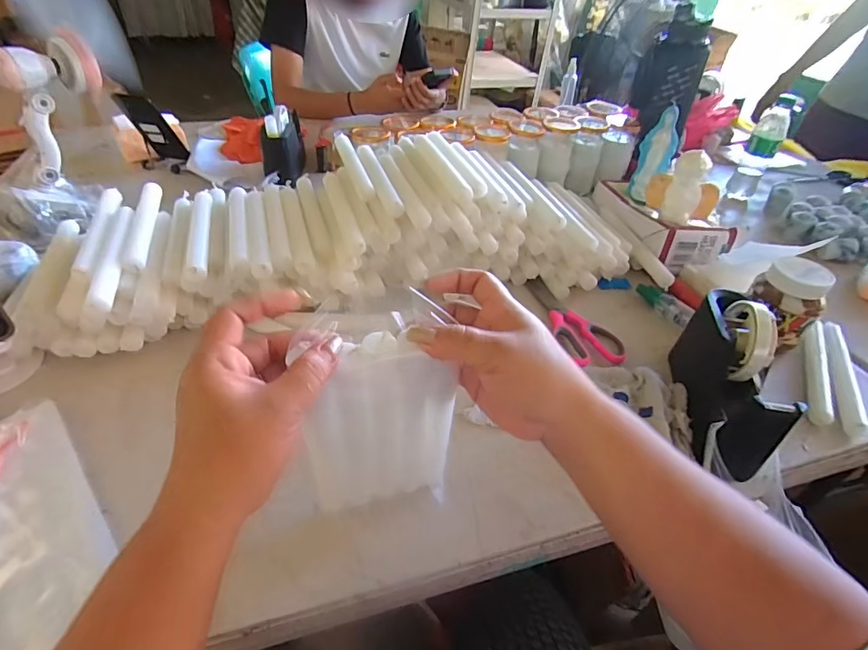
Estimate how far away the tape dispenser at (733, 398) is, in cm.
46.7
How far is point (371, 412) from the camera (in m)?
0.330
